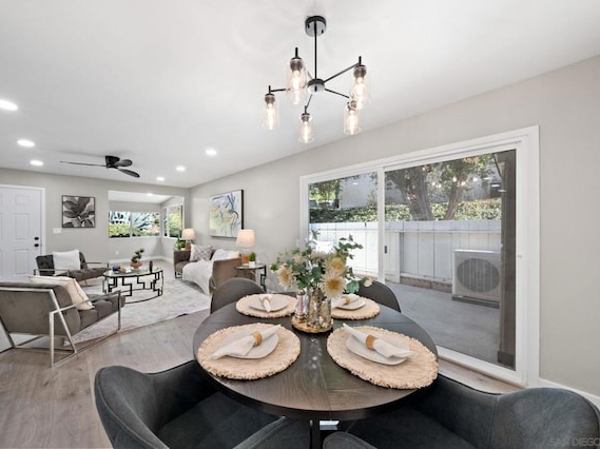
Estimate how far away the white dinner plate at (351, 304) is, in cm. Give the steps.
Endpoints: (335, 305), (365, 303)
Physical span ~ 19.6 cm
Span in pixels = sqrt((365 - 335)**2 + (305 - 303)**2) = 30 px
Focal length ~ 250 px
Distance = focal length * physical span / span in pixels = 250 * 19.6 / 30 = 163.3 cm
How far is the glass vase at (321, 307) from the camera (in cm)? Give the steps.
Endpoints: (318, 287), (318, 332)
Physical span ~ 23.8 cm
Span in pixels = 332 - 287 = 45 px
Distance = focal length * physical span / span in pixels = 250 * 23.8 / 45 = 132.2 cm
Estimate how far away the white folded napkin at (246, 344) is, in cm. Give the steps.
Endpoints: (211, 356), (279, 338)
Physical span ~ 29.4 cm
Span in pixels = sqrt((279 - 211)**2 + (356 - 338)**2) = 70 px
Distance = focal length * physical span / span in pixels = 250 * 29.4 / 70 = 105.0 cm
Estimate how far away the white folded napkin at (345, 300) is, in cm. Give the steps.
Endpoints: (331, 302), (363, 302)
Physical span ~ 21.8 cm
Span in pixels = 363 - 331 = 32 px
Distance = focal length * physical span / span in pixels = 250 * 21.8 / 32 = 170.3 cm
